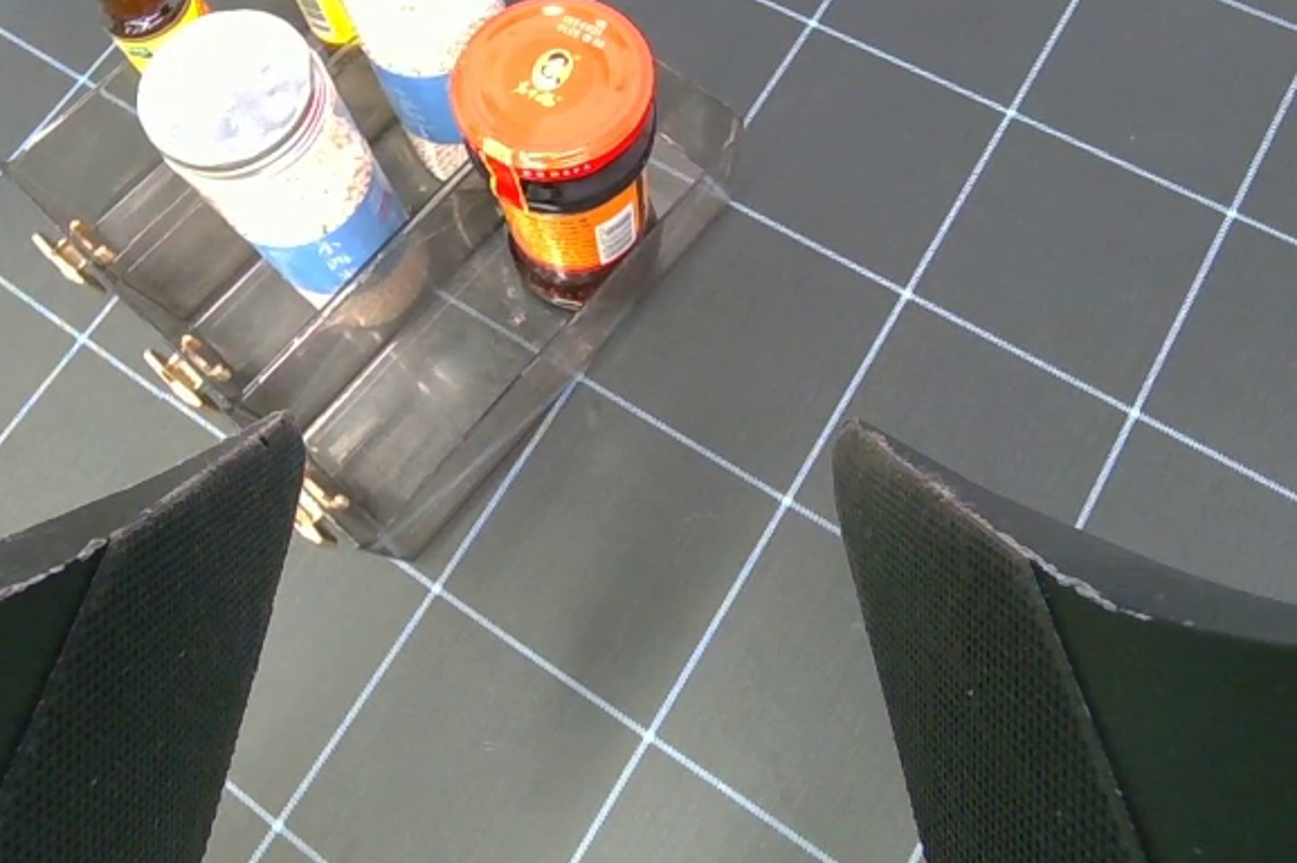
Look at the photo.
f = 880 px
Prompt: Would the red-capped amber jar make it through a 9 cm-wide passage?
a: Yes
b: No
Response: a: Yes

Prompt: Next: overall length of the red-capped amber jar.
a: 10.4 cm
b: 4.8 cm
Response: a: 10.4 cm

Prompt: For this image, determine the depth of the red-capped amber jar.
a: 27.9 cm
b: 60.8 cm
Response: a: 27.9 cm

